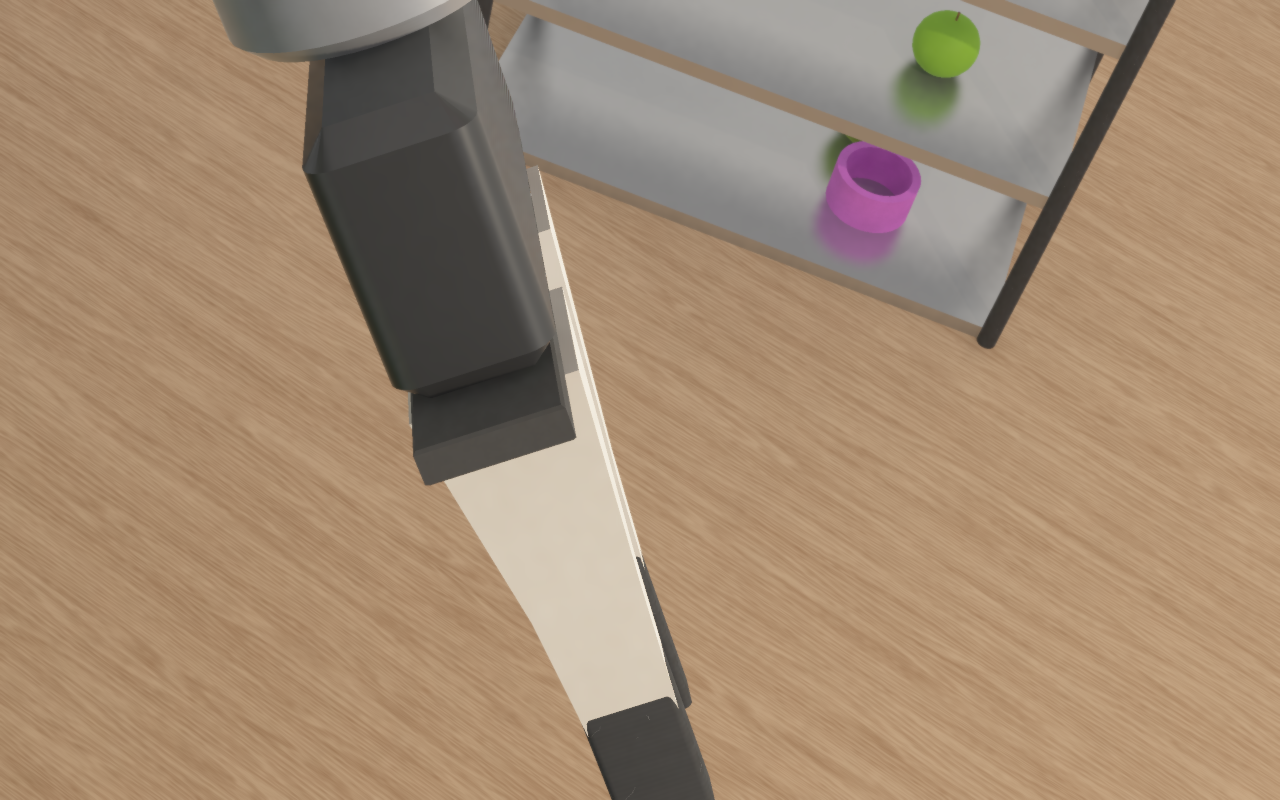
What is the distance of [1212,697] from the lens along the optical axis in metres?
1.920

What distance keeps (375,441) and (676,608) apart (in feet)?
1.079

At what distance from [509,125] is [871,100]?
5.717ft

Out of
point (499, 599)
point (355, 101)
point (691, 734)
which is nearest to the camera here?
point (355, 101)

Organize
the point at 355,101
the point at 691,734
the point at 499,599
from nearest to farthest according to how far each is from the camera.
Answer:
the point at 355,101
the point at 691,734
the point at 499,599

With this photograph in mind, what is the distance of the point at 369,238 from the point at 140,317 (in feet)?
5.680

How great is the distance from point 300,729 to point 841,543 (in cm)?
56.2

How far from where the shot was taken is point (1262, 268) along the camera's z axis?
233.1 centimetres

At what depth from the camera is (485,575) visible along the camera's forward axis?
6.022ft

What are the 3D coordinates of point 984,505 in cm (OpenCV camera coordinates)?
(34.7, 10.6, 201.3)

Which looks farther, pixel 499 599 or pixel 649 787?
pixel 499 599

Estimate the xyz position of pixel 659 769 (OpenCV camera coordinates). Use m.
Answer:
(0.004, 0.067, 0.361)

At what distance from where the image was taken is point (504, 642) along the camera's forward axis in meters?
1.794

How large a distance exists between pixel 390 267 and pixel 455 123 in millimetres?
22

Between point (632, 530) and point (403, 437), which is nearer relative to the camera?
point (632, 530)

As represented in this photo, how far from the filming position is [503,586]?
72.12 inches

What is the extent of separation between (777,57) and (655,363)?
33.8 centimetres

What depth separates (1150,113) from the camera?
2.472 metres

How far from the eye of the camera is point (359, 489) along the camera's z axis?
6.126ft

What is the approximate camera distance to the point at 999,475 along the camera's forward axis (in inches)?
80.44

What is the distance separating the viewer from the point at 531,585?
0.331 m

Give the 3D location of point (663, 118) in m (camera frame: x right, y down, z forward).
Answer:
(0.026, -0.317, 2.254)
